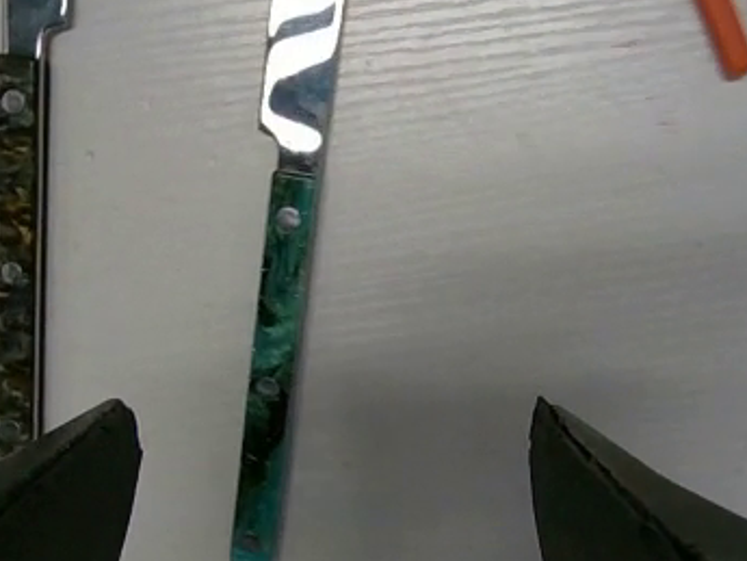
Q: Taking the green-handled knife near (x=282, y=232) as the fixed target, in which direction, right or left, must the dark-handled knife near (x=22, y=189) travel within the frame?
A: right
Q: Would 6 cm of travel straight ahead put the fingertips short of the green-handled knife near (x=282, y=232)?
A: yes
